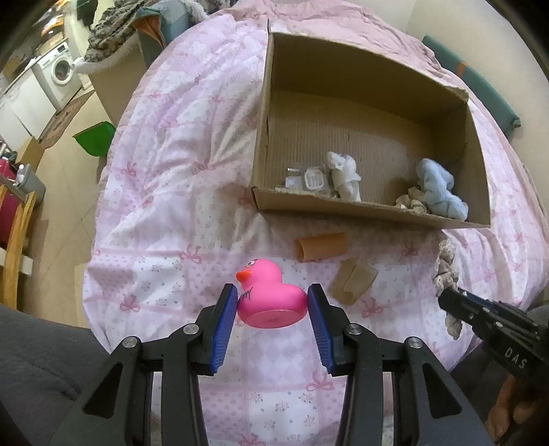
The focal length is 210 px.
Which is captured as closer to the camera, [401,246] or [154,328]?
[154,328]

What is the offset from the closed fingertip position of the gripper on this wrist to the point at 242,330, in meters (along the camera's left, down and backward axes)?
(0.027, 0.053, -0.045)

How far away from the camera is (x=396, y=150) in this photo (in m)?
0.25

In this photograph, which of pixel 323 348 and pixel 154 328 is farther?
pixel 154 328

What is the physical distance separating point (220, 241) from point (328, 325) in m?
0.15

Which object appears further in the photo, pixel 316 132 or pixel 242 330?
pixel 316 132

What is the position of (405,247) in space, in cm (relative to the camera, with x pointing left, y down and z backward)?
(-16.5, 1.7, -22.4)

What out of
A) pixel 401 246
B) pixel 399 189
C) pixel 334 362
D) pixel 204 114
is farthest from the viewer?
pixel 204 114

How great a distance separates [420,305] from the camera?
193mm

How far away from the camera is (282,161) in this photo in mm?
243

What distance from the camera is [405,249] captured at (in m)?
0.22

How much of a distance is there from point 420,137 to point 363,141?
0.398ft

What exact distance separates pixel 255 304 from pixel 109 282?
183 mm

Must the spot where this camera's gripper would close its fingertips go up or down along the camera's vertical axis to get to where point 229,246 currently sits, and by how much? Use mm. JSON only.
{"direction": "up", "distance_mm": 22}

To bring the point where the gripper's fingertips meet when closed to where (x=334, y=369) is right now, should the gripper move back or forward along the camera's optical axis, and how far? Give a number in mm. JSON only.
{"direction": "back", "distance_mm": 67}

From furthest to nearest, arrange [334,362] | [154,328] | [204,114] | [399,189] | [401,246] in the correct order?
[204,114] > [399,189] > [401,246] > [154,328] > [334,362]

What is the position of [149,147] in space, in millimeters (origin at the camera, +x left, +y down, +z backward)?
(176, -124, -249)

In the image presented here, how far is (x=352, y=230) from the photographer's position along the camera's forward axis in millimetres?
228

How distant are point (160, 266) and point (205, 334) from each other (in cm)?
14.7

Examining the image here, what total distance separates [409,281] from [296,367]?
0.525 feet

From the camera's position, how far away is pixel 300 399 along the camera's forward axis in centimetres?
14.2

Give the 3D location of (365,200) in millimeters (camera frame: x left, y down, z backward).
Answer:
(-115, -41, -241)

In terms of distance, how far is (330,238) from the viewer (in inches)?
8.65

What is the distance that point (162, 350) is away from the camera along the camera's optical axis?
0.07 metres

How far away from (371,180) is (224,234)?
0.19 m

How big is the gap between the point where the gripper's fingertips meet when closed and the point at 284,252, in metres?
0.09

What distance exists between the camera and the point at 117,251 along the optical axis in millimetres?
191
